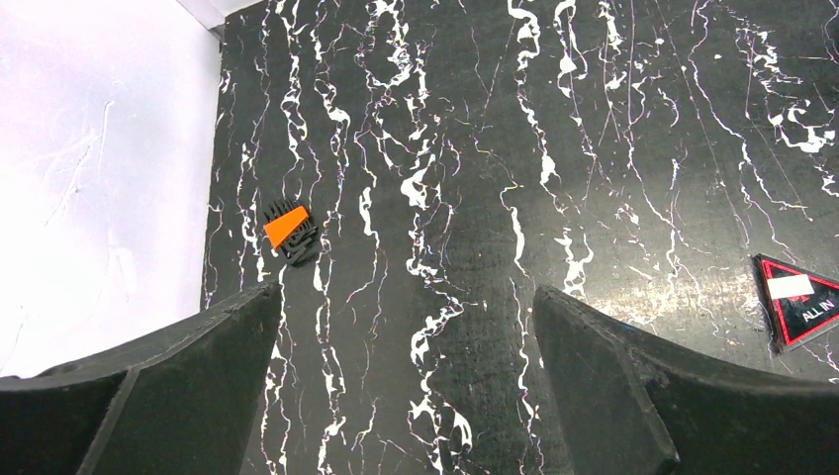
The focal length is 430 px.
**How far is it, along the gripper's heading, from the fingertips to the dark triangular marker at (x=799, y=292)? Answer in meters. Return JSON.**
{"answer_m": 0.076}

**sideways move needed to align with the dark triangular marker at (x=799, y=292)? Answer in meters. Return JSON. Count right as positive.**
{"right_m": 0.267}

